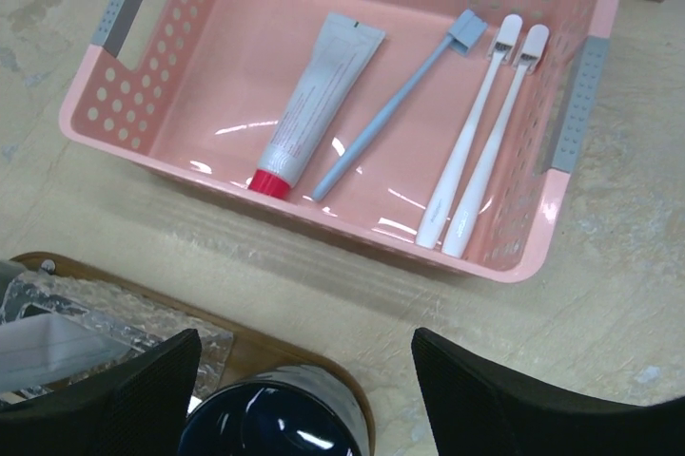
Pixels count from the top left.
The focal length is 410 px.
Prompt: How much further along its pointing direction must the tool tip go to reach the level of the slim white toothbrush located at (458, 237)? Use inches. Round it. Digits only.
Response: 5

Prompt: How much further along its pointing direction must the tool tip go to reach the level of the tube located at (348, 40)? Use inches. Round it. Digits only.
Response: 10

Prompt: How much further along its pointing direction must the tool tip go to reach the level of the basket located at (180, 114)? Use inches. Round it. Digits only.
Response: 9

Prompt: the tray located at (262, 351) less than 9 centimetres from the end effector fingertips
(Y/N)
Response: N.

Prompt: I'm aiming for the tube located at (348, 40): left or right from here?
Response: right

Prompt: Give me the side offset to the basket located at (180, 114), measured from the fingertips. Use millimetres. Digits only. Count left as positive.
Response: 104

